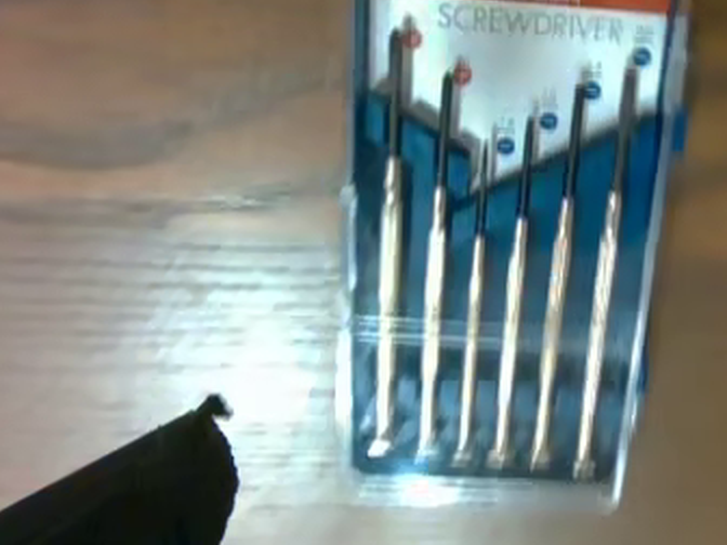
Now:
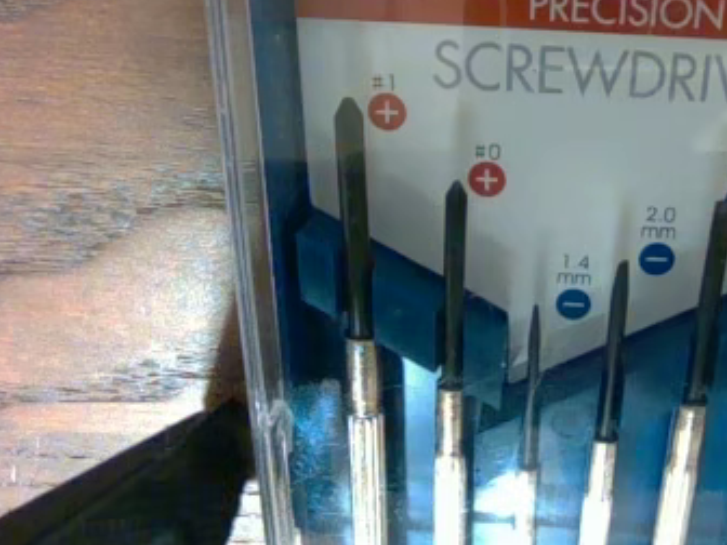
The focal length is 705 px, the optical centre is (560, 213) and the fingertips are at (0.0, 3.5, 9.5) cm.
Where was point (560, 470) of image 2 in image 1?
[498, 236]
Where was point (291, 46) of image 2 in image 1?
[366, 4]
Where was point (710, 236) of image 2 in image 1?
[574, 106]
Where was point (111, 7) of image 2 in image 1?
out of view
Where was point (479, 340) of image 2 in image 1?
[456, 161]
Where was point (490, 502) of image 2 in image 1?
[459, 257]
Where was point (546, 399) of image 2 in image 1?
[490, 197]
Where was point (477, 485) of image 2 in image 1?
[451, 244]
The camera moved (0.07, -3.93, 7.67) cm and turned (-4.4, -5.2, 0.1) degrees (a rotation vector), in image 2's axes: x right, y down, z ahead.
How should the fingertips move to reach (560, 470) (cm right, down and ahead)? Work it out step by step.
In image 1: (498, 236)
Lens distortion: small
With the camera's turn undone = (498, 236) rotated by (4.4, 5.2, -0.1) degrees = (562, 182)
Parallax in y = 182 - 470 = -288 px
Pixels from centre = 182 - 213 = -31 px
Depth = (focal length * move down - pixels from centre * move ahead) / parallax = (705 * (-3.93) - (-31) * 7.67) / (-288) = (-2770.65 - (-237.77)) / (-288) = -2532.88 / (-288) = 8.8 cm
Right of the camera = (x - centre x) * depth / focal length = (560 - 560) * 8.8 / 705 = 0.0 cm
Down from the camera = (y - centre y) * depth / focal length = (470 - 213) * 8.8 / 705 = 3.2 cm
From the fingertips = (right, down, depth) - fingertips = (0.0, 3.2, 8.8) - (0.0, 3.5, 9.5) = (0.0, -0.3, -0.7) cm
If I closed now, would that point be between the fingertips? yes
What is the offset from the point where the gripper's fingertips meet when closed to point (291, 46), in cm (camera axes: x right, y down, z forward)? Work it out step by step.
In image 1: (366, 4)
Lens distortion: small
With the camera's turn undone = (366, 4) rotated by (4.4, 5.2, -0.1) degrees = (429, -51)
Parallax in x = 429 - 291 = 138 px
Pixels from centre = 429 - 560 = -131 px
Depth = (focal length * move right - pixels from centre * move ahead) / parallax = (705 * 0.07 - (-131) * 7.67) / 138 = (49.35 - (-1004.77)) / 138 = 1054.12 / 138 = 7.6 cm
Right of the camera = (x - centre x) * depth / focal length = (291 - 560) * 7.6 / 705 = -2.9 cm
Down from the camera = (y - centre y) * depth / focal length = (46 - 213) * 7.6 / 705 = -1.8 cm
From the fingertips = (right, down, depth) - fingertips = (-2.9, -1.8, 7.6) - (0.0, 3.5, 9.5) = (-2.9, -5.3, -1.9) cm
If I closed now, would that point be between the fingertips? no
